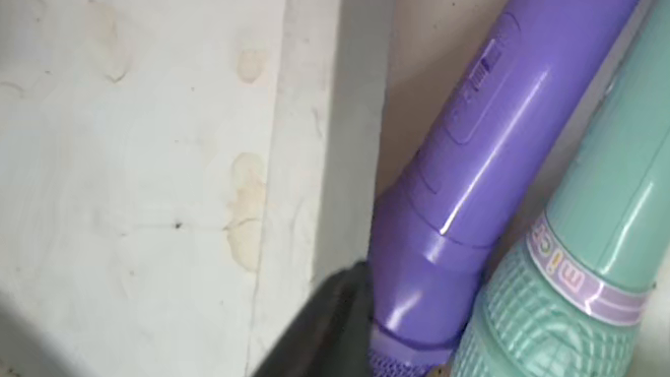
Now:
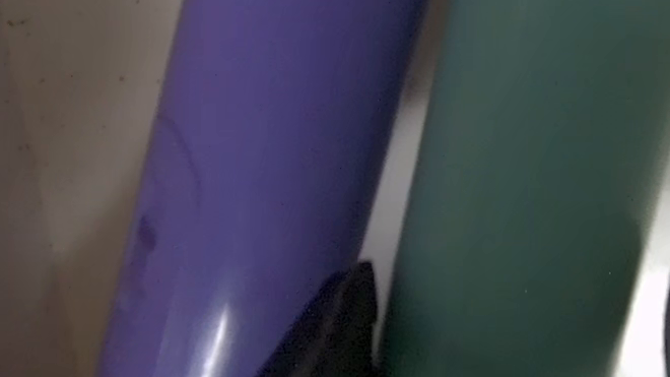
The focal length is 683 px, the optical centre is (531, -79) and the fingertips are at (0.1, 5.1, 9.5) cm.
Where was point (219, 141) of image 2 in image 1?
[542, 34]
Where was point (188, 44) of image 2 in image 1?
out of view
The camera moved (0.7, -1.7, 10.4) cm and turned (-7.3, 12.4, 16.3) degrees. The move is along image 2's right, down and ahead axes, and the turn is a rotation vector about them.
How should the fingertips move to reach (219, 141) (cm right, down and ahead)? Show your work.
Match in image 1: (542, 34)
Lens distortion: small
With the camera's turn undone = (542, 34) rotated by (7.3, -12.4, -16.3) degrees = (414, -39)
Shift in x = 414 - 219 = 195 px
Pixels from centre = 414 - 531 = -117 px
Depth = (focal length * move right - pixels from centre * move ahead) / shift = (683 * 0.7 - (-117) * 10.4) / 195 = (478.1 - (-1216.8)) / 195 = 1694.9 / 195 = 8.7 cm
Right of the camera ≈ -4.0 cm
Down from the camera ≈ 2.6 cm
From the fingertips = (right, down, depth) - fingertips = (-4.0, 2.6, 8.7) - (0.1, 5.1, 9.5) = (-4.1, -2.5, -0.8) cm
If I closed now, would that point be between the fingertips? no
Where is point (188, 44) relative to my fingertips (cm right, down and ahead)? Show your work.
Match in image 1: out of view, so can't triangulate
Depth ≈ 9.2 cm
Right of the camera = (x - centre x) * depth / focal length = (188 - 531) * 9.2 / 683 = -4.6 cm
Down from the camera = (y - centre y) * depth / focal length = (44 - (-79)) * 9.2 / 683 = 1.7 cm
From the fingertips = (right, down, depth) - fingertips = (-4.6, 1.7, 9.2) - (0.1, 5.1, 9.5) = (-4.7, -3.4, -0.3) cm
If I closed now, would that point be between the fingertips? no
